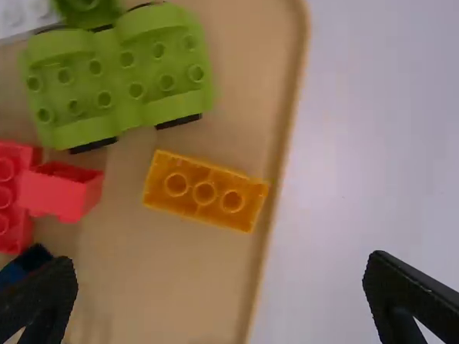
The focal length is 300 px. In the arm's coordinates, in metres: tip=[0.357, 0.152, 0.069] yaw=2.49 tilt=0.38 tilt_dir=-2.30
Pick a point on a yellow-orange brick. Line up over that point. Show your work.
Yellow-orange brick: pixel (204, 194)
Where the gripper would land: (216, 211)
Offset right in the picture: about -0.006 m
Offset up in the picture: about 0.010 m
Picture right, in the arm's axes = (cos(yaw), sin(yaw)) = (cos(2.49), sin(2.49)) = (-0.795, 0.606)
Picture up, in the arm's axes = (-sin(yaw), cos(yaw)) = (-0.606, -0.795)
Move = offset right * picture right + offset up * picture up = -0.006 * (-0.795, 0.606) + 0.010 * (-0.606, -0.795) = (-0.001, -0.012) m
Target = tip + move = (0.357, 0.152) + (-0.001, -0.012) = (0.356, 0.140) m
Length of the move = sqrt((-0.001)^2 + (-0.012)^2) = 0.012 m
Lined up before the move (within 0.02 m)? 0.012 < 0.02, so yes
